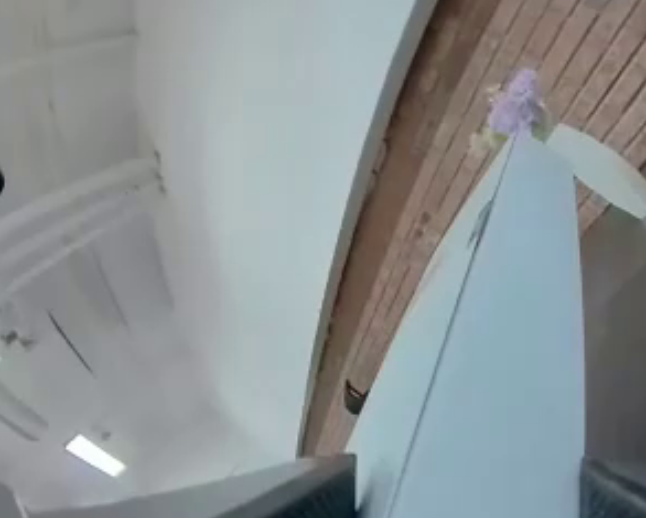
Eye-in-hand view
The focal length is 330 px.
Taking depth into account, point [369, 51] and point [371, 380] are 1.62 m apart.
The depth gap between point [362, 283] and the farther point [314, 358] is 0.43 m.
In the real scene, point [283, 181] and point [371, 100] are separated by 0.52 m, point to point.
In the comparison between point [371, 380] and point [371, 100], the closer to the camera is point [371, 100].
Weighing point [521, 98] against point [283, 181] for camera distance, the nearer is point [521, 98].
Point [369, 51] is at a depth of 0.85 m.
